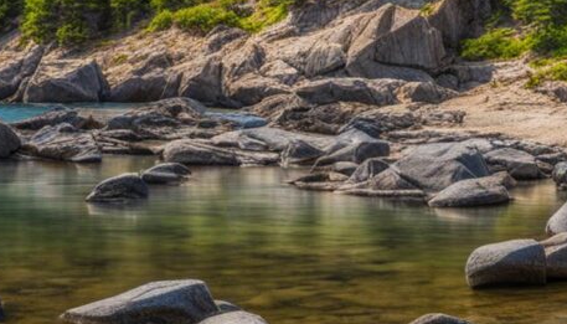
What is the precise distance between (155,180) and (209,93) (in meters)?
30.4

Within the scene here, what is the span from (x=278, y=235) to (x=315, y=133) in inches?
889

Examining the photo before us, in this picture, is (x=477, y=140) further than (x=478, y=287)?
Yes

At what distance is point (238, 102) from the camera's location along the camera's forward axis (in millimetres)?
50156

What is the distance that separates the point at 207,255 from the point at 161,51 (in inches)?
1892

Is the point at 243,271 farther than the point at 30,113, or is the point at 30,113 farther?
the point at 30,113

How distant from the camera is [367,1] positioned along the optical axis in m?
56.9

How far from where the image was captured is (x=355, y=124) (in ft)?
109

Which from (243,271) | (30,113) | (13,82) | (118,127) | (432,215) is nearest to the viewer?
(243,271)

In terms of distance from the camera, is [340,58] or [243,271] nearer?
[243,271]

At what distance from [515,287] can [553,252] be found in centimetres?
73

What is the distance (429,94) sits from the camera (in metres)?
42.9

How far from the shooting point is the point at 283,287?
10.3m

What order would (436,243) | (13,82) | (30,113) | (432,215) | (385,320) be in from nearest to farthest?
(385,320)
(436,243)
(432,215)
(30,113)
(13,82)

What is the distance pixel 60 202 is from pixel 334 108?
74.6 ft

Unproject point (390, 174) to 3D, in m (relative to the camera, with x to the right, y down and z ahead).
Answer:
(2.21, 0.27, 19.89)

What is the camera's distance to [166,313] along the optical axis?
8196 millimetres

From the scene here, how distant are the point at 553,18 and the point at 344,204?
3368 cm

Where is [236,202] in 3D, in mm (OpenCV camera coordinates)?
(-901, 781, 17932)

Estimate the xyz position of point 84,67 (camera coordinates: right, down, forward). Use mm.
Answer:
(-11705, -5556, 55369)

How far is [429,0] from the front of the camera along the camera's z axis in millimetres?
55714

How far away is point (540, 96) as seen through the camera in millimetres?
38161

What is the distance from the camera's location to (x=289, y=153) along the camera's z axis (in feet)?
89.5
